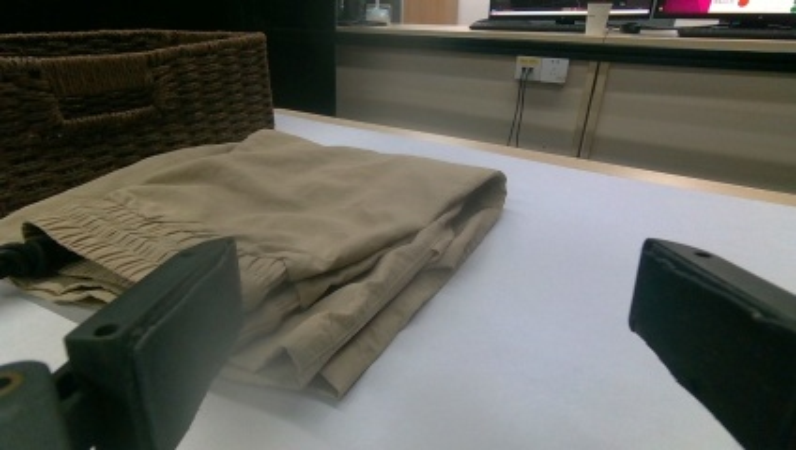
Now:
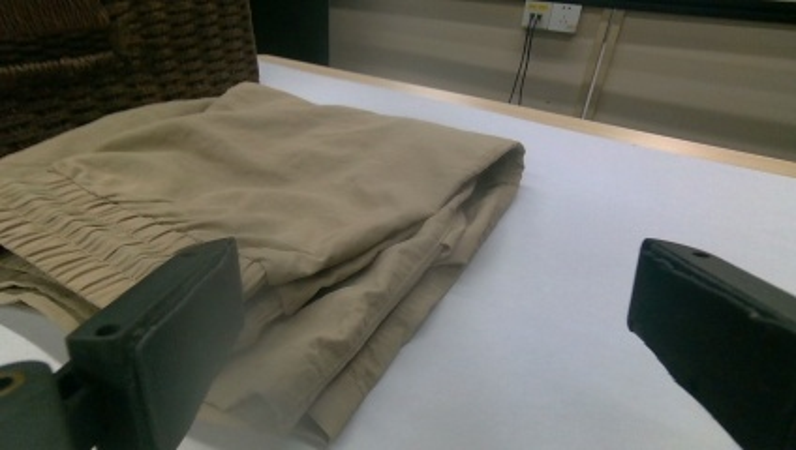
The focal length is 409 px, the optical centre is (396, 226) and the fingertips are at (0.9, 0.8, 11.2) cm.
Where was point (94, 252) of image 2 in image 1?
[148, 256]
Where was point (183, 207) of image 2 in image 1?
[215, 226]
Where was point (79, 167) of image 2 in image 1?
[130, 196]
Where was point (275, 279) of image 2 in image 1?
[294, 274]
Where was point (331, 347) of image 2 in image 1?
[340, 321]
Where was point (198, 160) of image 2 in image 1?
[225, 191]
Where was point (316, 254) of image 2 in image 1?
[327, 256]
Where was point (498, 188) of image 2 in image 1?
[483, 210]
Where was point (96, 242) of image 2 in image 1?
[149, 249]
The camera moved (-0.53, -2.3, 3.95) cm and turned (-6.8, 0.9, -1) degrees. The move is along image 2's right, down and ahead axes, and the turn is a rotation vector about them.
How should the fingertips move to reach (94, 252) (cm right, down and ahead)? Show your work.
Same point in image 1: (148, 256)
Lens distortion: small
Corrected for the turn = (148, 256) rotated by (6.8, -0.9, 1) degrees = (139, 203)
Disparity in y = 203 - 252 = -49 px
Pixels from centre = 203 - 226 = -23 px
Depth = (focal length * move down - pixels from centre * move ahead) / disparity = (409 * (-2.3) - (-23) * 3.95) / (-49) = (-940.7 - (-90.85)) / (-49) = -849.85 / (-49) = 17.3 cm
Right of the camera = (x - centre x) * depth / focal length = (94 - 396) * 17.3 / 409 = -12.8 cm
Down from the camera = (y - centre y) * depth / focal length = (252 - 226) * 17.3 / 409 = 1.1 cm
From the fingertips = (right, down, depth) - fingertips = (-12.8, 1.1, 17.3) - (0.9, 0.8, 11.2) = (-13.7, 0.3, 6.1) cm
Would closing now pinch that exact spot? no
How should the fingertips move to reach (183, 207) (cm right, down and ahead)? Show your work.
Same point in image 1: (215, 226)
Lens distortion: small
Corrected for the turn = (215, 226) rotated by (6.8, -0.9, 1) degrees = (206, 174)
Disparity in y = 174 - 207 = -33 px
Pixels from centre = 174 - 226 = -52 px
Depth = (focal length * move down - pixels from centre * move ahead) / disparity = (409 * (-2.3) - (-52) * 3.95) / (-33) = (-940.7 - (-205.4)) / (-33) = -735.3 / (-33) = 22.3 cm
Right of the camera = (x - centre x) * depth / focal length = (183 - 396) * 22.3 / 409 = -11.6 cm
Down from the camera = (y - centre y) * depth / focal length = (207 - 226) * 22.3 / 409 = -1.0 cm
From the fingertips = (right, down, depth) - fingertips = (-11.6, -1.0, 22.3) - (0.9, 0.8, 11.2) = (-12.5, -1.8, 11.1) cm
Would closing now pinch that exact spot? no
